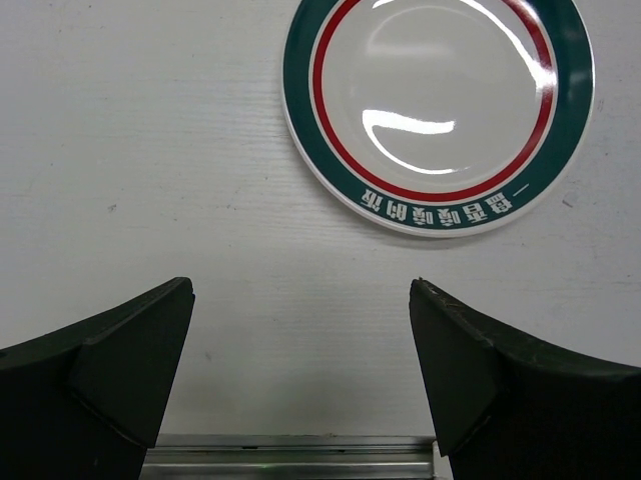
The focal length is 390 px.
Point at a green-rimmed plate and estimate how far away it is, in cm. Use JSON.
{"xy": [437, 112], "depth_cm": 23.3}
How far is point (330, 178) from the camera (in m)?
0.22
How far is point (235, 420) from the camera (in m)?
0.23
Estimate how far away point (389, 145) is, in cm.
23.3
